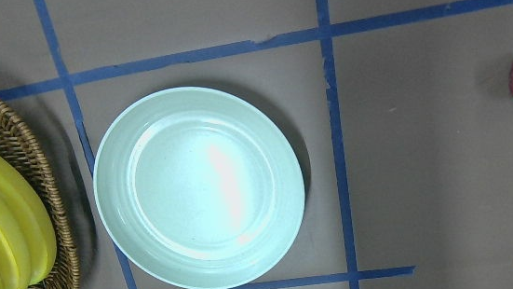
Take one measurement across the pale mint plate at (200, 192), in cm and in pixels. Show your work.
Physical span ≈ 19.6 cm
Edge pixels: (94, 188), (303, 188)
Span in the image = 303 − 94 = 209 px
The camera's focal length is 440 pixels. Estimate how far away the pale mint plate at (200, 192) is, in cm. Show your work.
Distance = focal length × physical span ÷ span in the image = 440 × 19.6 ÷ 209 = 41.3 cm
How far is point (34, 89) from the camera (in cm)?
40.2
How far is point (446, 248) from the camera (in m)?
0.428
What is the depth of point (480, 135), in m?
0.386
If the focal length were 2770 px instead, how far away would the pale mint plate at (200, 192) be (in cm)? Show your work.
Distance = focal length × physical span ÷ span in the image = 2770 × 19.6 ÷ 209 = 259.8 cm
